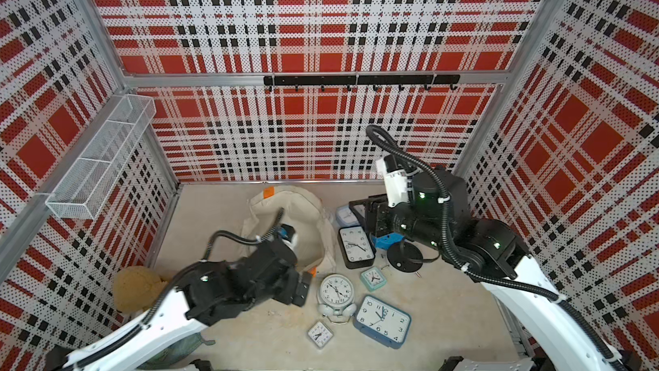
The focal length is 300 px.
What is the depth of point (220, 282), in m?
0.430
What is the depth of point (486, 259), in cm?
38.9
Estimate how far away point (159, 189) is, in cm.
117.9
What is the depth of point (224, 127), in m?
1.071
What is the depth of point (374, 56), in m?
0.878
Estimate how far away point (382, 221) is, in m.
0.526
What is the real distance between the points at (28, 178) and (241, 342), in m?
0.627
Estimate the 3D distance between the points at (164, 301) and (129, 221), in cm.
66.2
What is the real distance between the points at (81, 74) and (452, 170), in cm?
128.9
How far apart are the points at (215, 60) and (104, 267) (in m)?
0.686
